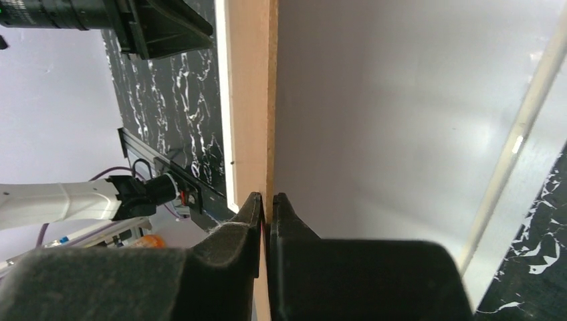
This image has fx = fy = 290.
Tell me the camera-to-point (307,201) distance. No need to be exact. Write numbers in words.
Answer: thirty-eight centimetres
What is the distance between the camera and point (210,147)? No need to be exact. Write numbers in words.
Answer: fifty centimetres
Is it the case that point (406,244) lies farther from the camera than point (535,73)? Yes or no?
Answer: no
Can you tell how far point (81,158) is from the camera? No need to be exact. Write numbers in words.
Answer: seventy-seven centimetres
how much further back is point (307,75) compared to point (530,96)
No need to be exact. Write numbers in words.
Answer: twelve centimetres
